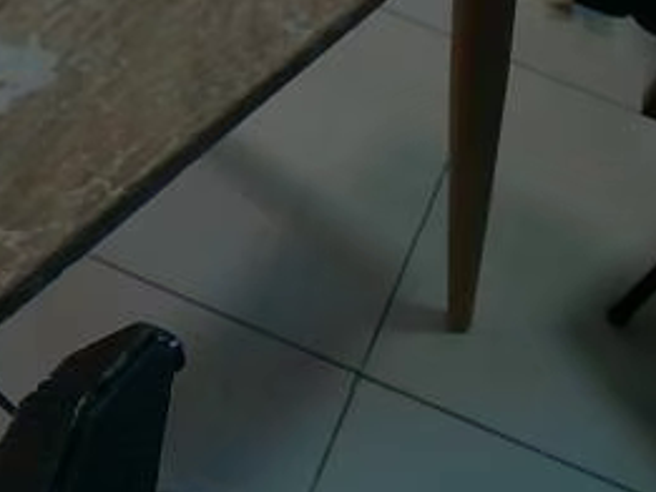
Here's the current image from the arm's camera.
Where along the depth axis is the point at [325, 337], counting from the camera, in centimeters? Tell me briefly.
=> About 101.5cm.
With the point at [496, 89] as zero, what's the depth of the point at [443, 325], in centimeters? Tell me briefly.
=> Approximately 26.0cm.
Can you see whether the point at [345, 1] or the point at [134, 101] is farther from the camera? Tell me briefly.
=> the point at [345, 1]
Which is farther out, the point at [242, 101] or the point at [486, 13]? Tell me briefly.
=> The point at [486, 13] sits farther back.
